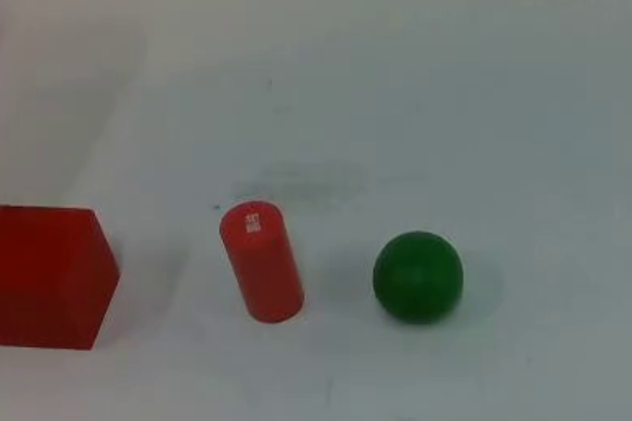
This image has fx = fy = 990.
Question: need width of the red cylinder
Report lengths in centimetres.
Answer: 2.9 centimeters.

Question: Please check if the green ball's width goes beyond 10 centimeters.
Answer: No.

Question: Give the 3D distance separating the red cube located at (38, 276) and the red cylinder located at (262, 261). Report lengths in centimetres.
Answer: 9.9 centimeters.

